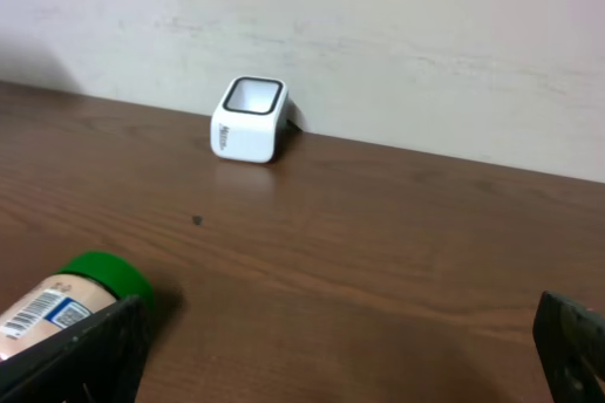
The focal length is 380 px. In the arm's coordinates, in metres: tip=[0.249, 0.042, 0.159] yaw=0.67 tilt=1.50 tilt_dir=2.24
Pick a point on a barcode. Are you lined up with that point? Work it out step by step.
Barcode: at (25, 320)
Spot straight below the gripper: below the image
Error right in the image ≈ -0.162 m
Error up in the image ≈ 0.075 m
Image right, in the arm's axes = (cos(yaw), sin(yaw)) = (cos(0.67), sin(0.67)) = (0.784, 0.621)
Image up, in the arm's axes = (-sin(yaw), cos(yaw)) = (-0.621, 0.784)
Move = error right × image right + error up × image up = -0.162 × (0.784, 0.621) + 0.075 × (-0.621, 0.784) = (-0.174, -0.042) m
New position = tip + move = (0.249, 0.042) + (-0.174, -0.042) = (0.075, 0.000) m
Distance to move = √((-0.174)² + (-0.042)²) = 0.179 m
Lined up (within 0.02 m)? 0.179 ≥ 0.02, so no
